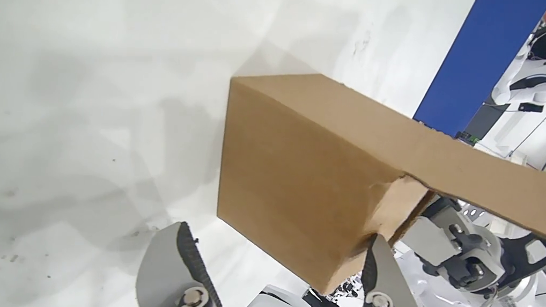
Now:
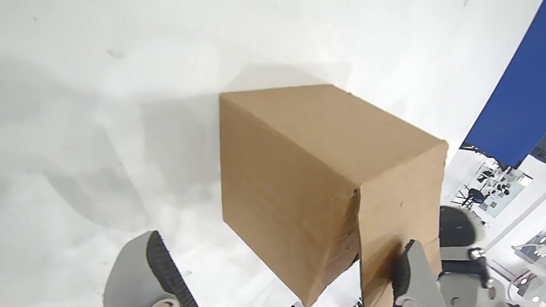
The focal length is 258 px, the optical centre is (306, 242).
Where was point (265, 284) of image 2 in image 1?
[244, 256]
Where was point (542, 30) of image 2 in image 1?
[480, 0]
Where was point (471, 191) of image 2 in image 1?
hidden
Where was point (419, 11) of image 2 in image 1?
out of view
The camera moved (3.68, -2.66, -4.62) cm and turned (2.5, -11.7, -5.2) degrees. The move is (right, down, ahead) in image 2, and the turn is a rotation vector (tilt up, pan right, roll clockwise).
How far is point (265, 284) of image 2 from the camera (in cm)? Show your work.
Match in image 1: (244, 256)
Lens distortion: small
Without the rotation = (244, 256) rotated by (-2.5, 11.7, 5.2) degrees = (296, 264)
Shift in x = 296 − 265 = 31 px
Pixels from centre = 296 − 306 = -10 px
Depth = (focal length × move right − pixels from centre × move ahead) ÷ shift = (258 × 3.68 − (-10) × (-4.62)) ÷ 31 = (949.44 − 46.2) ÷ 31 = 903.24 ÷ 31 = 29.1 cm
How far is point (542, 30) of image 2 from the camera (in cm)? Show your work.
Match in image 1: (480, 0)
Lens distortion: too large to triangulate
Depth by eye ≈ 57.7 cm
